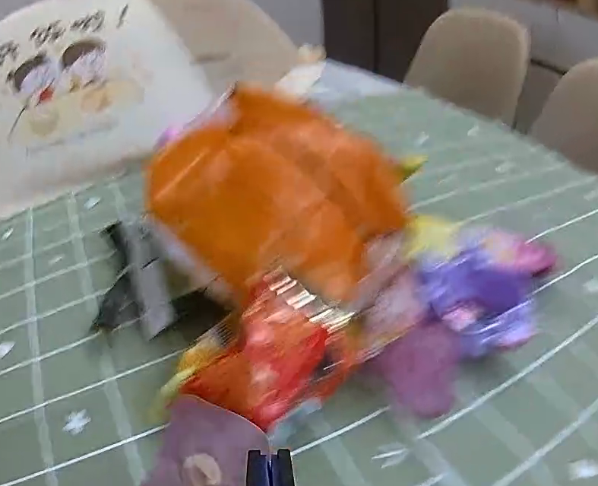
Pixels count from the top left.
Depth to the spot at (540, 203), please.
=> roughly 44.8 centimeters
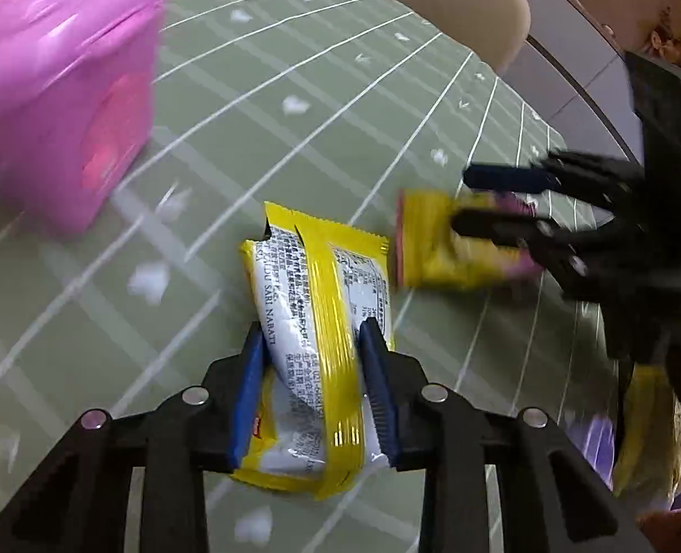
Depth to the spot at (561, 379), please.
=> roughly 20.4 centimeters
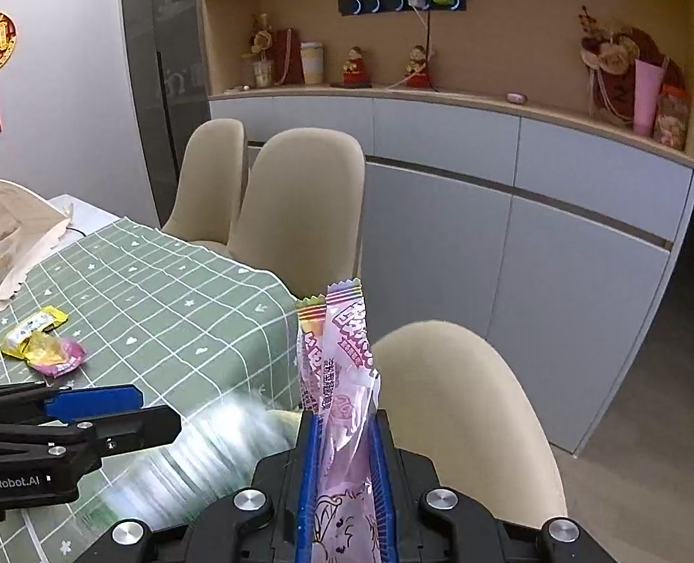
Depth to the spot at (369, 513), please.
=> roughly 9.7 centimeters
